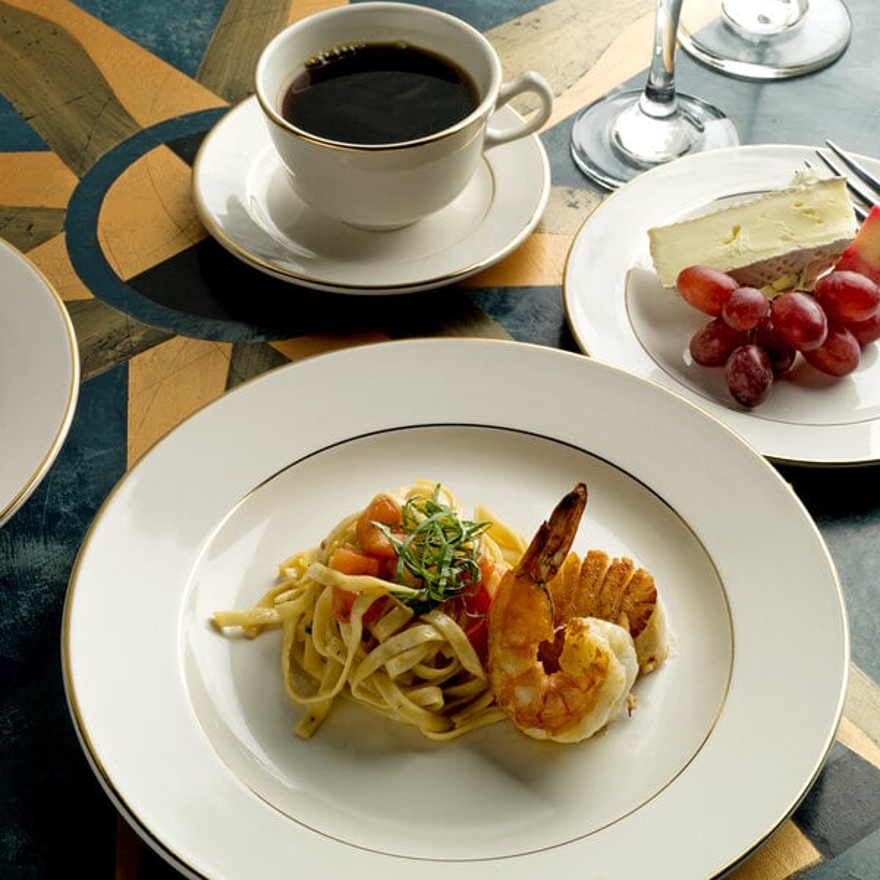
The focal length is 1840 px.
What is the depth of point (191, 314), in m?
0.79
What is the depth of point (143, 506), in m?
0.67
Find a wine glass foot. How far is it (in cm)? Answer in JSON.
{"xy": [643, 135], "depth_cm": 86.7}
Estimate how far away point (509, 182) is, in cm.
82.6
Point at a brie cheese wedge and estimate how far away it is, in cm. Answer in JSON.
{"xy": [763, 236], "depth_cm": 76.4}
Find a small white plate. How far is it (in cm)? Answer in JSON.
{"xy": [351, 251], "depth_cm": 79.5}
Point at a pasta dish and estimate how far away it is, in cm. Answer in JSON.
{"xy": [459, 621], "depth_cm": 65.6}
